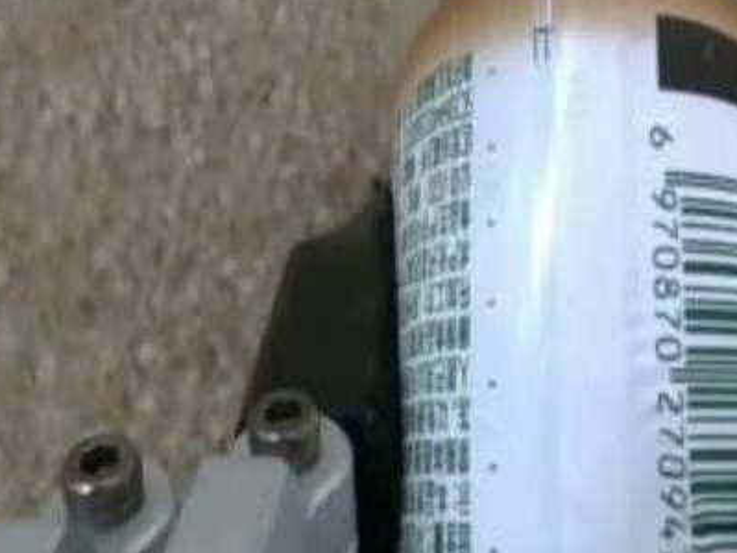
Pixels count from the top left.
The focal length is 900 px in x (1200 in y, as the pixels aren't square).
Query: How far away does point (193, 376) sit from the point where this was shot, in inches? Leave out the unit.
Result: 4.7
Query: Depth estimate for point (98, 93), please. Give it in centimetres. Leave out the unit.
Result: 12.5
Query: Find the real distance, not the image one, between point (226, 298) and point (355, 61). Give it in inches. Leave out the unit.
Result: 1.2
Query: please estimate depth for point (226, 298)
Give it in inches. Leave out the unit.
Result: 4.8
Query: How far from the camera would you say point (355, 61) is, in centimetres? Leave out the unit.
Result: 12.9
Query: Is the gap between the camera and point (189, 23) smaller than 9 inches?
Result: Yes
